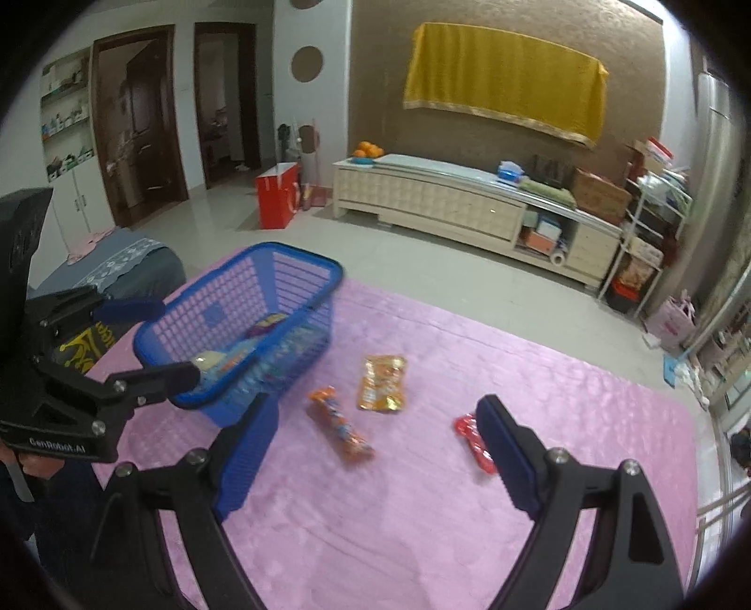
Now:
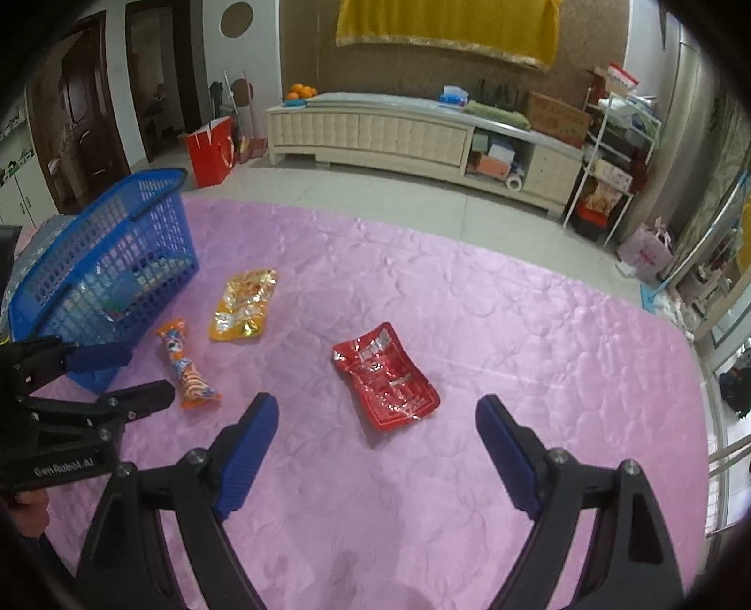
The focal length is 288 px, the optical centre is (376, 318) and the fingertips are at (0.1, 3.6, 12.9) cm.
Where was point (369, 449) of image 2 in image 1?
[478, 486]
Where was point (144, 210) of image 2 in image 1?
[317, 300]
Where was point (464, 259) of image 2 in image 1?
[533, 357]
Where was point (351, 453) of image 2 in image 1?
[468, 489]
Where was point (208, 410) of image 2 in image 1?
[364, 460]
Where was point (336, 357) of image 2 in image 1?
[457, 427]
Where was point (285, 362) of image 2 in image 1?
[420, 429]
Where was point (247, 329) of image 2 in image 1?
[391, 403]
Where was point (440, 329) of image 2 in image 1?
[518, 410]
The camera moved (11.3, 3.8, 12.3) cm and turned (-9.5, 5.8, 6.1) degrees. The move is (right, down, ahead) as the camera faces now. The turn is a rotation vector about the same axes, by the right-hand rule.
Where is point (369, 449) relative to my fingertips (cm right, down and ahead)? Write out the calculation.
Match in image 1: (478, 486)
Lens distortion: too large to triangulate
Depth ≈ 20.3 cm
Right of the camera ≈ -0.6 cm
Down from the camera ≈ 9.9 cm
From the fingertips = (right, down, depth) − fingertips = (-0.6, 9.9, 20.3) − (0.1, 3.6, 12.9) = (-0.7, 6.3, 7.4) cm
Between the fingers? no
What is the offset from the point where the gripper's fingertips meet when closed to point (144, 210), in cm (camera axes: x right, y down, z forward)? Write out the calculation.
Match in image 1: (317, 300)
Lens distortion: too large to triangulate
Depth ≈ 18.8 cm
Right of the camera ≈ -21.7 cm
Down from the camera ≈ -10.1 cm
From the fingertips = (right, down, depth) − fingertips = (-21.7, -10.1, 18.8) − (0.1, 3.6, 12.9) = (-21.8, -13.7, 5.9) cm
Between the fingers? no
